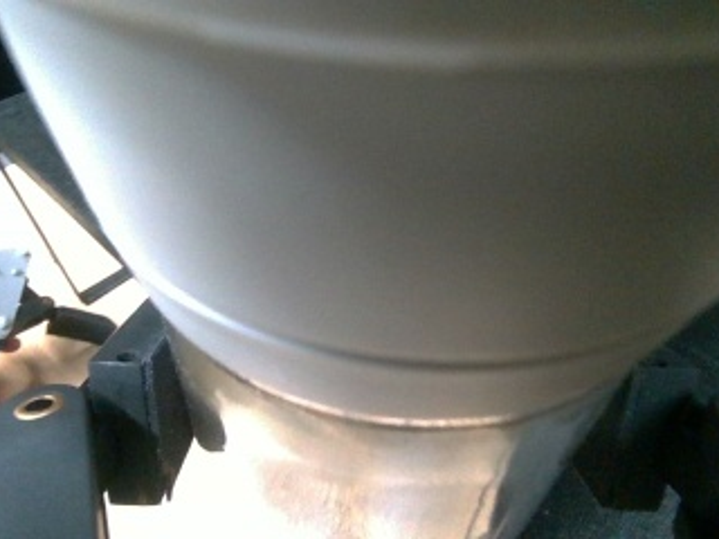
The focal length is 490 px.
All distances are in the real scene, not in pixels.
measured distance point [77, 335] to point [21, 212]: 7.0 in.
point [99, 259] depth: 15.0 in.
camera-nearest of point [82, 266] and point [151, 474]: Point [151, 474].
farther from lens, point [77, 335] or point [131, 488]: Point [77, 335].
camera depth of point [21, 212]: 16.7 in.
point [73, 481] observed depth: 2.1 in.
